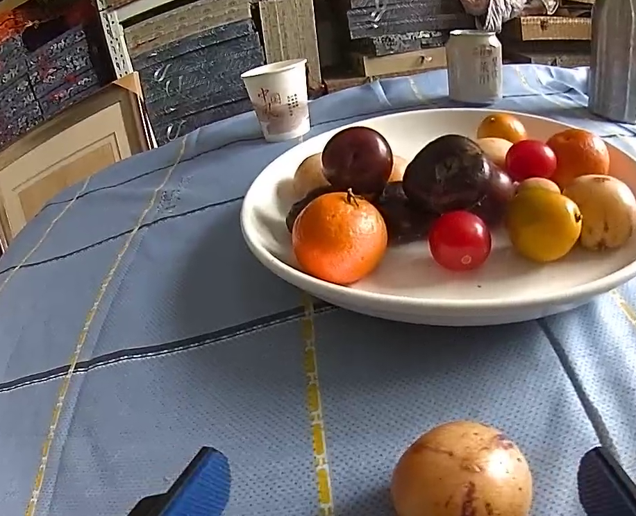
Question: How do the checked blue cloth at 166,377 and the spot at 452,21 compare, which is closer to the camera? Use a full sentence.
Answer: Comparing how far the checked blue cloth at 166,377 and the spot at 452,21 are from the camera, the nearer is the checked blue cloth at 166,377.

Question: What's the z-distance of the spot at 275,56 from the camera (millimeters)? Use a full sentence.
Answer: Seen from the camera, the spot at 275,56 lies at a depth of 1235 millimeters.

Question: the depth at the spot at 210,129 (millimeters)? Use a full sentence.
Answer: The estimated depth of the spot at 210,129 from the camera is 560 millimeters.

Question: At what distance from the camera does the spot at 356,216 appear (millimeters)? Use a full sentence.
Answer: The spot at 356,216 appears at a camera distance of 198 millimeters.

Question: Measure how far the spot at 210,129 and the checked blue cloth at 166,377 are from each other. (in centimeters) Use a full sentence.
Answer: In the real scene, the spot at 210,129 and the checked blue cloth at 166,377 are separated by 43.2 centimeters, point to point.

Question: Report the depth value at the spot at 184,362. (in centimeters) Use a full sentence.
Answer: Looking through the camera, the spot at 184,362 is about 21.2 centimeters away.

